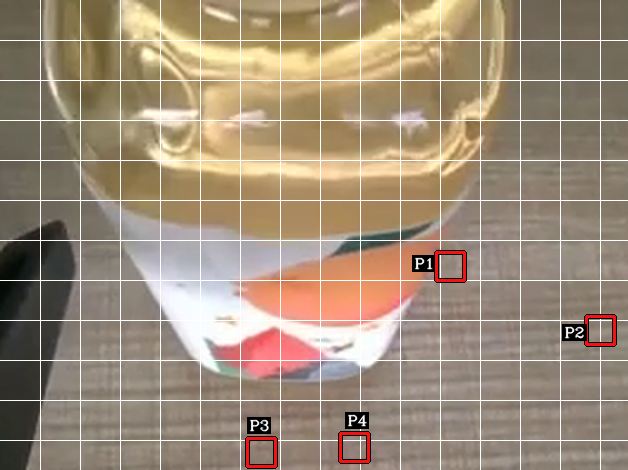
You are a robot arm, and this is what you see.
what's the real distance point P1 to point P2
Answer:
Approx. 1.8in
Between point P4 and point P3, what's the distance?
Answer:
Approx. 1.0in
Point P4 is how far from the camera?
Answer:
Approx. 8.1in
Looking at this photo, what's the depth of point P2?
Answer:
Approx. 8.7in
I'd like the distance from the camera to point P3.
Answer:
Approx. 8.0in
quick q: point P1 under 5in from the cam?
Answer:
No
